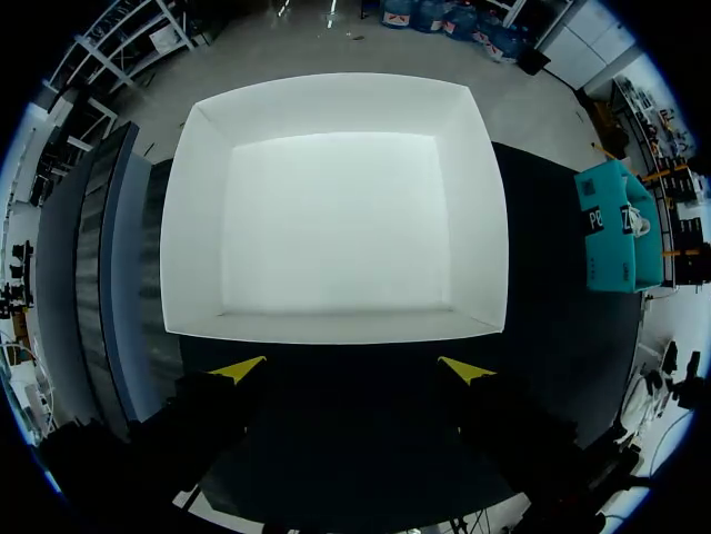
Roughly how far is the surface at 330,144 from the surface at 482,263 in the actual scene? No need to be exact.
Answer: Straight line: 294 mm.
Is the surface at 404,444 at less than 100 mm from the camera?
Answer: No
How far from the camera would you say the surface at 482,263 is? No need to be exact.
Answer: Approximately 252 mm.
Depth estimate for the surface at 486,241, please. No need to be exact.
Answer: Depth: 242 mm.
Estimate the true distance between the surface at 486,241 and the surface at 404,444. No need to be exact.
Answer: 376 mm
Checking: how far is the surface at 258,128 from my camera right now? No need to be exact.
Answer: The camera is 307 mm from the surface at 258,128.
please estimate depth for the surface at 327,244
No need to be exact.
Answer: 346 mm or so.
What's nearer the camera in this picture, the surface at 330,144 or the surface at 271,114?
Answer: the surface at 271,114
